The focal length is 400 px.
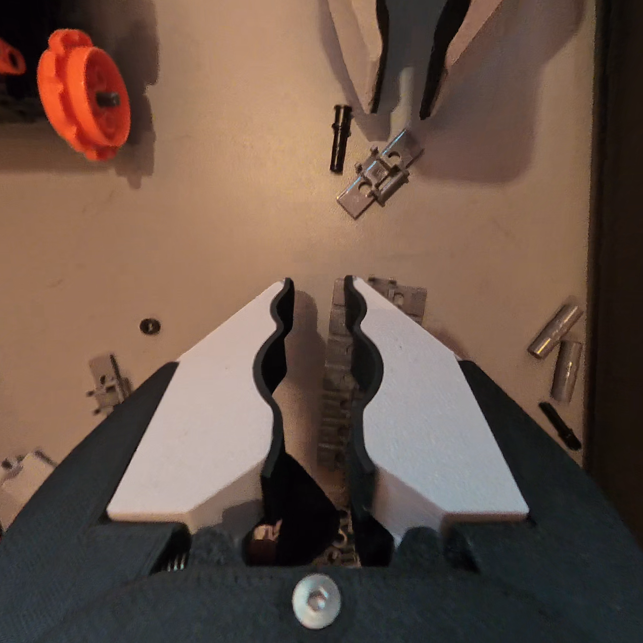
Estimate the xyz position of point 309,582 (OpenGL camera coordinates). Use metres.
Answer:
(-0.002, -0.034, -0.051)

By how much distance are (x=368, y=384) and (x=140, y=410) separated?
56mm

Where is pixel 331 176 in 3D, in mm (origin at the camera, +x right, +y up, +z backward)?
(4, 59, -164)

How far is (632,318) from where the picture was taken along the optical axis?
147mm

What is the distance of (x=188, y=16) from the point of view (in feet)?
0.53

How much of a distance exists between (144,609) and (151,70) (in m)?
0.19

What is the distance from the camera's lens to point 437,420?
79mm

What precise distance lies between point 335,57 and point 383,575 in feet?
0.57

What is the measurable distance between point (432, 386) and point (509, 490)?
2.6cm

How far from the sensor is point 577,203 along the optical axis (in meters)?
0.16

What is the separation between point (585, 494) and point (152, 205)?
6.90 inches

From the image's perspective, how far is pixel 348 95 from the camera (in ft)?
0.52

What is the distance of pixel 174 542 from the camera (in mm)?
61

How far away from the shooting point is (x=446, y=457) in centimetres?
7.1

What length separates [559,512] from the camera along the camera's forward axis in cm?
6.3

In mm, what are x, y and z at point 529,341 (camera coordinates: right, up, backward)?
(87, -9, -166)

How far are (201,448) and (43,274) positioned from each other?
0.15m

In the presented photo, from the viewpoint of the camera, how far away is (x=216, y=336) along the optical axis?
4.07 inches
